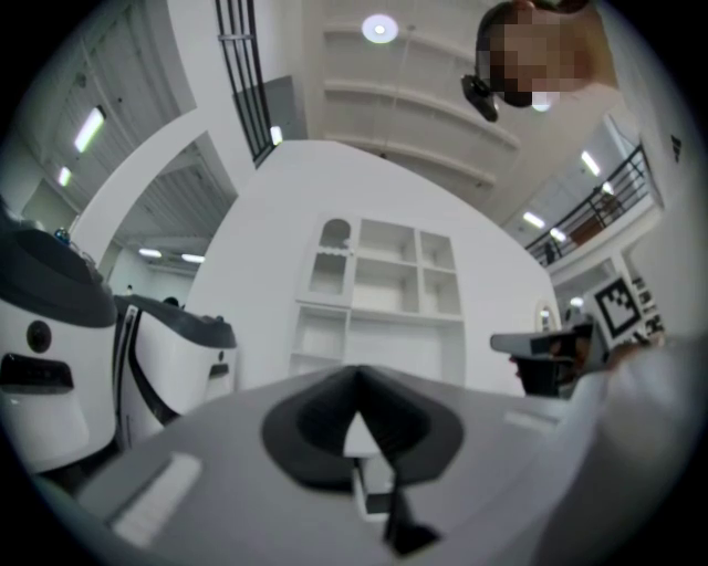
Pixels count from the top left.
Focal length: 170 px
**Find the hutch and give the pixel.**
[382, 293]

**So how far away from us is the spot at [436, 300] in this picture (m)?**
1.17 meters

